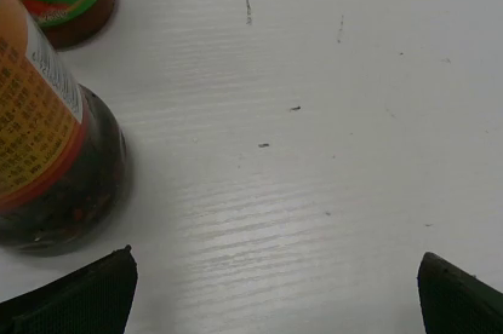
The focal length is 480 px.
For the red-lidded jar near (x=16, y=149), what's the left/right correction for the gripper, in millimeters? 67 mm to the left
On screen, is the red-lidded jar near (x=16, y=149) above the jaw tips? yes
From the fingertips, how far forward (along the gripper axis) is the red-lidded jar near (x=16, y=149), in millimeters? 8 mm
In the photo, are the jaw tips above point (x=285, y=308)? yes
